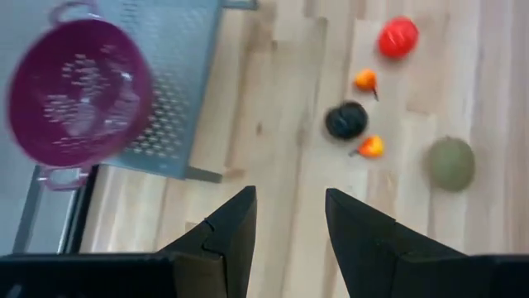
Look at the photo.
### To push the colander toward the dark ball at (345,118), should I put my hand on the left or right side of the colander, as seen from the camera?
left

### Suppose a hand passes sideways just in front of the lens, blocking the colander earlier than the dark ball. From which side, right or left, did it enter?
left

